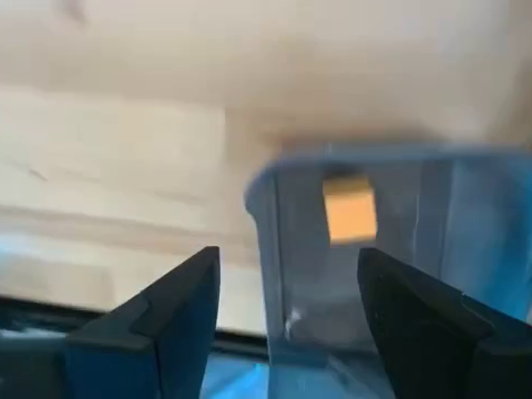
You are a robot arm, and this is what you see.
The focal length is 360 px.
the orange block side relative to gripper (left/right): right
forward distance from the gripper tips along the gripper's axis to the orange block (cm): 11.7
